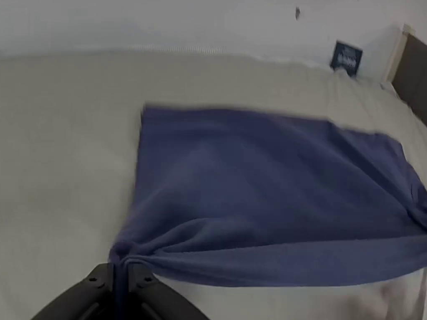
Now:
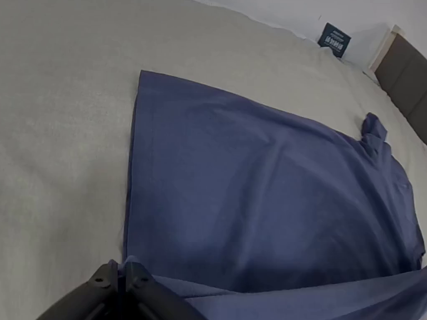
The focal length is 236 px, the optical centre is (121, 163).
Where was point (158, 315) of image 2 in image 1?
on the gripper
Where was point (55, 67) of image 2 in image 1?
[41, 192]
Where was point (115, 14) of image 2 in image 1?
[106, 97]
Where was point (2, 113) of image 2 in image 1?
out of view
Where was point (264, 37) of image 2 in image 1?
[273, 86]
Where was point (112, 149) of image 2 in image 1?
hidden
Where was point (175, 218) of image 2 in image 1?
out of view
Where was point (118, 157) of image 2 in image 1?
hidden
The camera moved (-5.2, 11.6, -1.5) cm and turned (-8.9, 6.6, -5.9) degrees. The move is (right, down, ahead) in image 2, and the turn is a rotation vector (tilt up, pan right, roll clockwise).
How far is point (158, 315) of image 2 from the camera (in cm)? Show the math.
Same point in image 1: it moves with the camera, so can't triangulate
Depth ≈ 6.7 cm
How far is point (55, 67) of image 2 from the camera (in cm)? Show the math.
Same point in image 1: (41, 192)
Lens distortion: too large to triangulate
Depth ≈ 31.0 cm
